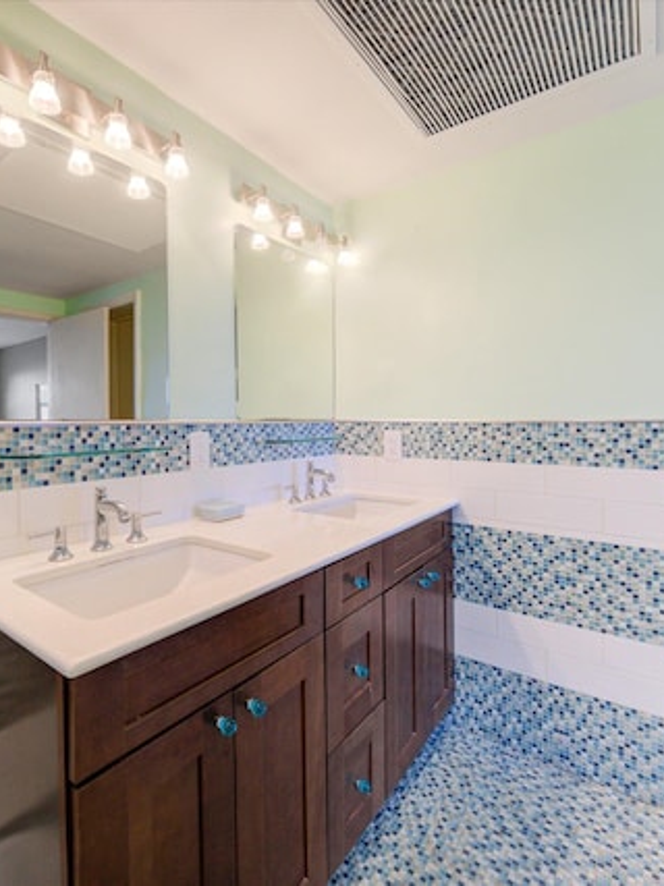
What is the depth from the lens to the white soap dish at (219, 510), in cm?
158.0
